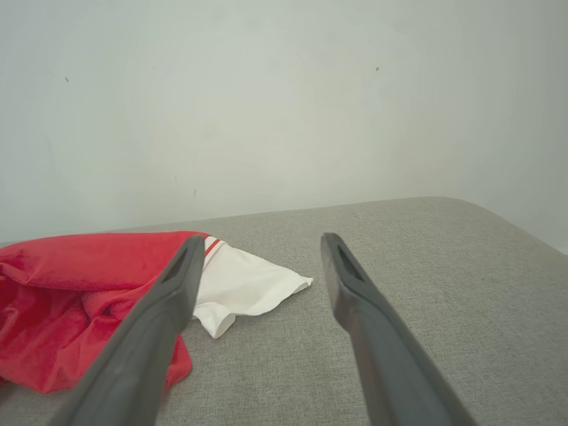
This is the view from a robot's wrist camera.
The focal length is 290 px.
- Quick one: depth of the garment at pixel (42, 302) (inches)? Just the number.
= 9.0
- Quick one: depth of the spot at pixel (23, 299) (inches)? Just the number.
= 8.5
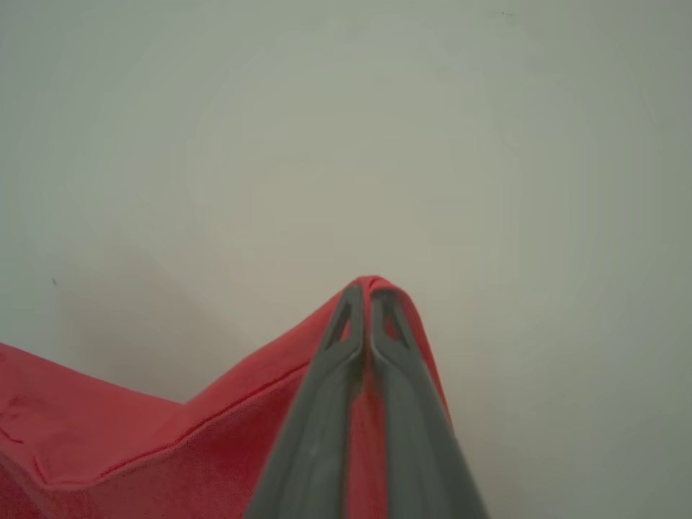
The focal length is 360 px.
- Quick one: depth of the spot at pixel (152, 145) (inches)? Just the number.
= 12.2
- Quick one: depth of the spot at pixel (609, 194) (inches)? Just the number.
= 8.0
